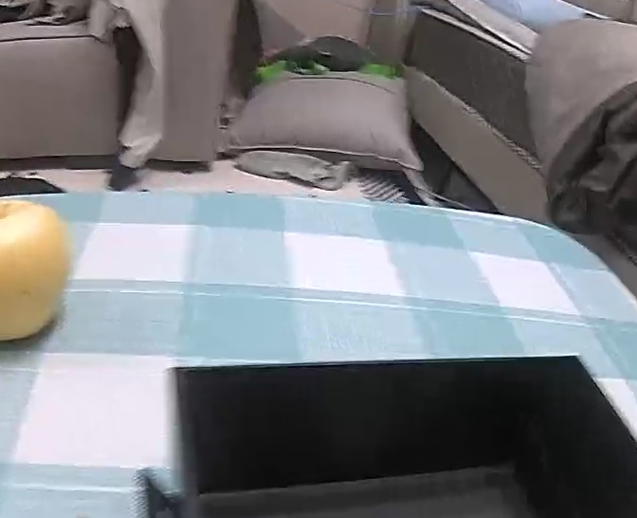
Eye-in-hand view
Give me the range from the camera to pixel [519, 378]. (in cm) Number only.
23.3
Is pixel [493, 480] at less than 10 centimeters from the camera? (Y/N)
N
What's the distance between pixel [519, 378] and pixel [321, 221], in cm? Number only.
25.7
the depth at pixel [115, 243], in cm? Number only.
38.9
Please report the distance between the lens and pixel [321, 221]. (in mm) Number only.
463
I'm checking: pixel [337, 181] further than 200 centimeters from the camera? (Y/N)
N
